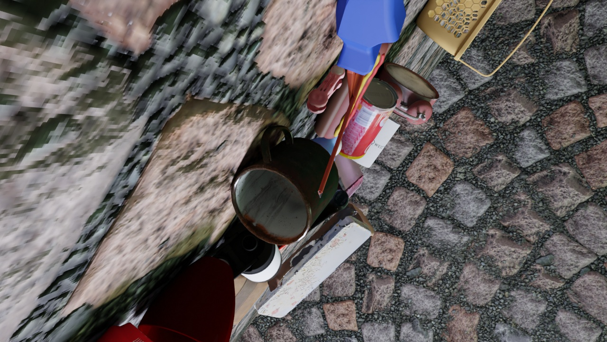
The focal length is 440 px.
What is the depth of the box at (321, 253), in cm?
71.8
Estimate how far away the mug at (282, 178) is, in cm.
43.0
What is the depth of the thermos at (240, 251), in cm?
61.3
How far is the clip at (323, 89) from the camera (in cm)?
45.5
